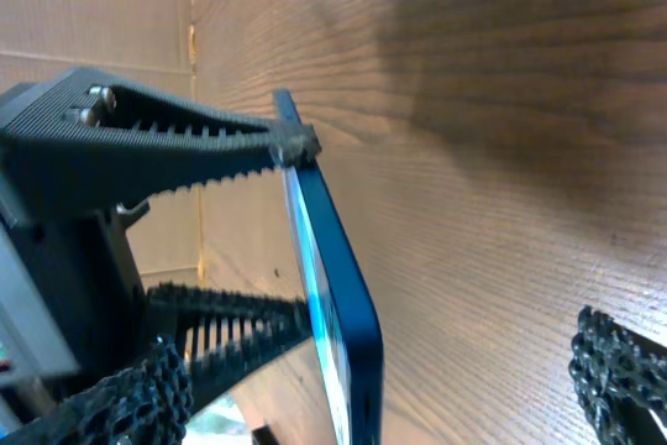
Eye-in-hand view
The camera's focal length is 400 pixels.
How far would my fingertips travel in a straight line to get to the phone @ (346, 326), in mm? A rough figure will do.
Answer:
31 mm away.
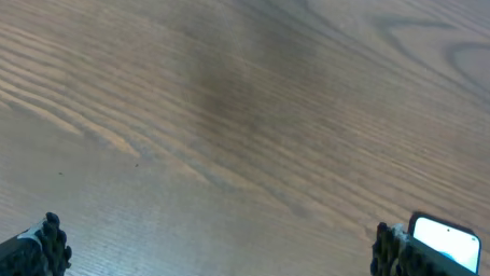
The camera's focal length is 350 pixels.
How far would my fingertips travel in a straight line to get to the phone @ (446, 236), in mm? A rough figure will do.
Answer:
357 mm away.
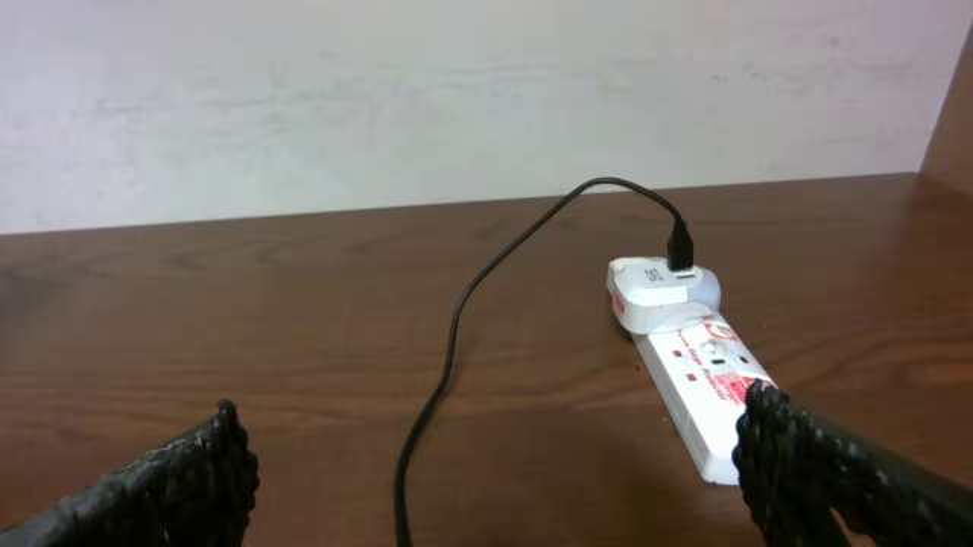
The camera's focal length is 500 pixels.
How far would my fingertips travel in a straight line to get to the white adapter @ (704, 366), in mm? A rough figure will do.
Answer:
249 mm away.
